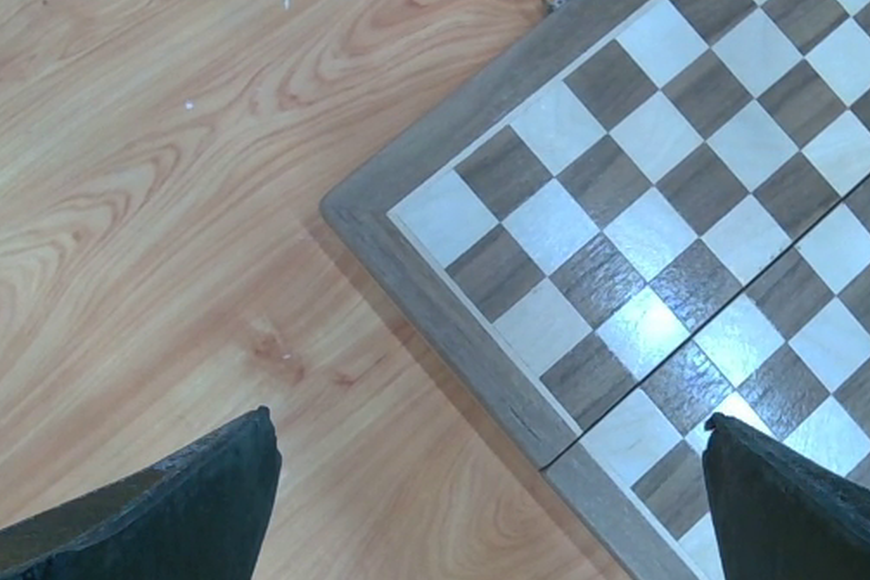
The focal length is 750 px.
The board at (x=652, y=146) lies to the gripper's right.
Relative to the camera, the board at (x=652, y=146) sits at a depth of three hundred twenty-one millimetres.
